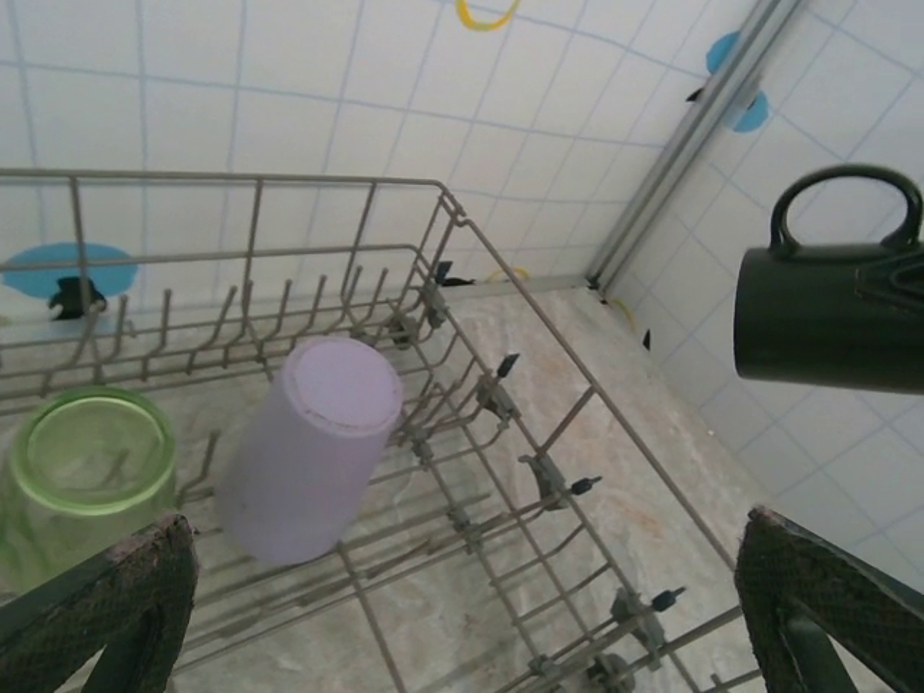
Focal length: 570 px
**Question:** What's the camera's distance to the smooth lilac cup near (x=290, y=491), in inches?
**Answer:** It's about 11.4 in away.

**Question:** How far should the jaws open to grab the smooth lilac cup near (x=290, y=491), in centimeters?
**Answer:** Close to 6.7 cm.

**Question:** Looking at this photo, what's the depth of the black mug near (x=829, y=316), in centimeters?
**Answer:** Somewhere near 28.6 cm.

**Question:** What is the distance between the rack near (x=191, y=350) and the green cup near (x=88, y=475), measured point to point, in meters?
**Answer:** Roughly 0.226 m in a straight line.

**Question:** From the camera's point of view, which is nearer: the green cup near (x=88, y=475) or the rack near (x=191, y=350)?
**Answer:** The green cup is closest.

